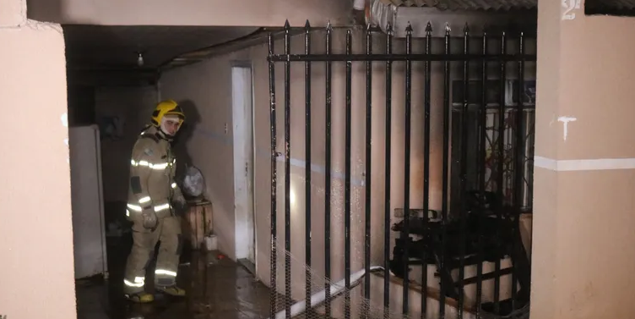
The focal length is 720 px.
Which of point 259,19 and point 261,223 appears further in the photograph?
point 261,223

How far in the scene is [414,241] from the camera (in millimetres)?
6155

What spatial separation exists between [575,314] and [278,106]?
13.5 feet

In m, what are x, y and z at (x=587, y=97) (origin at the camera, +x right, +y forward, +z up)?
(1.75, 4.64, 0.40)

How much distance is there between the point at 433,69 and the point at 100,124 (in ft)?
32.2

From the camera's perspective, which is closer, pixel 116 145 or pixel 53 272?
pixel 53 272

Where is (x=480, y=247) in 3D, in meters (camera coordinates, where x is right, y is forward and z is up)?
(1.21, 5.29, -0.65)

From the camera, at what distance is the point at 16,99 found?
3.71 metres

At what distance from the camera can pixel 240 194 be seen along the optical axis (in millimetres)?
9595

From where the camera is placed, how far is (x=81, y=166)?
8.68m

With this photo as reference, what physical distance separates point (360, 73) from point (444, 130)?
4.75 ft

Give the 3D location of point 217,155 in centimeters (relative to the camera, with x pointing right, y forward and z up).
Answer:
(-146, 1051, 6)

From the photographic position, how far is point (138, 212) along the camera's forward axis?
786 centimetres

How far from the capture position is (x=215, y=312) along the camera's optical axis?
7.38m

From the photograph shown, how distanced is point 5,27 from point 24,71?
23cm

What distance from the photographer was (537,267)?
488cm

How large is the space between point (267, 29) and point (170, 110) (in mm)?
1778

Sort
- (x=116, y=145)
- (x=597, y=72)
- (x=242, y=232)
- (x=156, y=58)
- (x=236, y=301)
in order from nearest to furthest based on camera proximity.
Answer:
(x=597, y=72) → (x=236, y=301) → (x=242, y=232) → (x=156, y=58) → (x=116, y=145)

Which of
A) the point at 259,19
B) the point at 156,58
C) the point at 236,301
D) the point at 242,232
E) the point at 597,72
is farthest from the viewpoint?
the point at 156,58

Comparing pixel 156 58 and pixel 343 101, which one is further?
pixel 156 58

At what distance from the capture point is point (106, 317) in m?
7.25

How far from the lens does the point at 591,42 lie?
4.62 metres

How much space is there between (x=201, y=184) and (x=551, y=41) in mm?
7234
